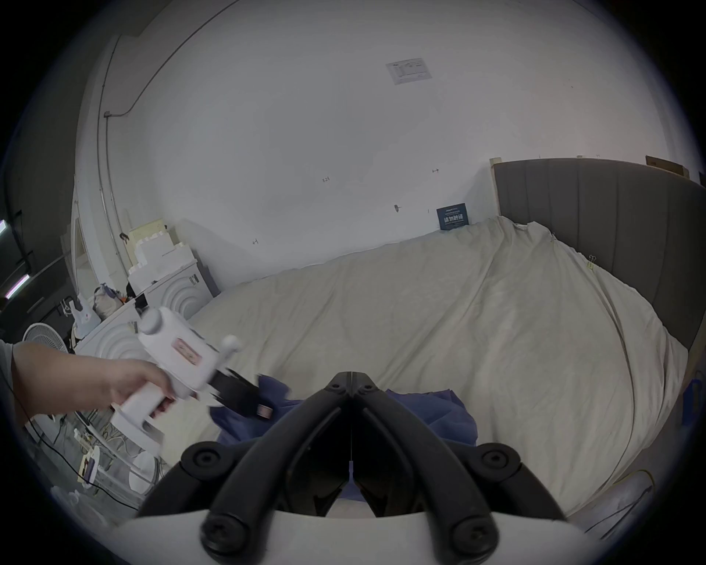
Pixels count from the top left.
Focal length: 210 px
Q: Determine whether the surface at column 309, row 313 is positioned at a distance of less than 50 centimetres from the camera. Reply YES or NO.
A: NO
Q: Report the depth value at the surface at column 289, row 256. Report lengths in cm. Answer in a sentence.
A: The image puts the surface at column 289, row 256 at a depth of 136.0 centimetres.
Q: What distance is the surface at column 230, row 168 from the camera at in cm? Answer in a sentence.
A: The image puts the surface at column 230, row 168 at a depth of 114.1 centimetres.
Q: is the surface at column 356, row 197 closer than 300 centimetres to the camera
Reply YES or NO.
A: YES
Q: Where along the depth axis is the surface at column 305, row 185, counting from the camera in cm? Answer in a sentence.
A: The range from the camera to the surface at column 305, row 185 is 113.9 centimetres.
Q: Give me the range from the camera to the surface at column 468, row 221. Report lengths in cm. Answer in a sentence.
A: The estimated depth of the surface at column 468, row 221 from the camera is 106.5 centimetres.
Q: Estimate depth: the surface at column 312, row 288. Report lengths in cm. Answer in a sentence.
A: The range from the camera to the surface at column 312, row 288 is 87.2 centimetres.
